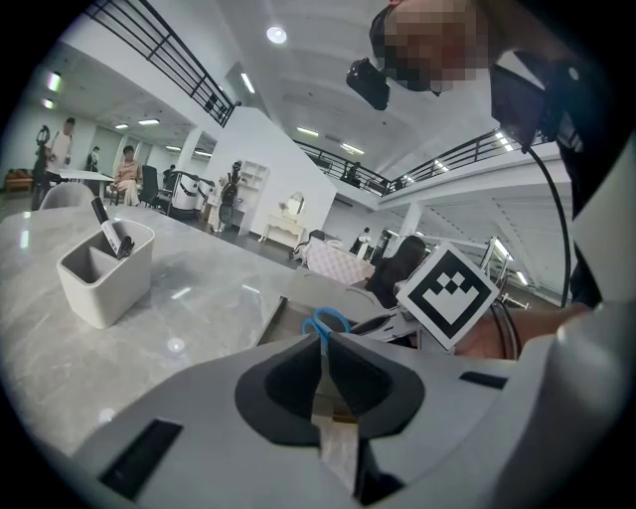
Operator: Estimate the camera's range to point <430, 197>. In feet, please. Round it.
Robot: 8
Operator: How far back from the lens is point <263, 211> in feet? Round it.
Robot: 12
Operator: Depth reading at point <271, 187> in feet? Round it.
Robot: 12
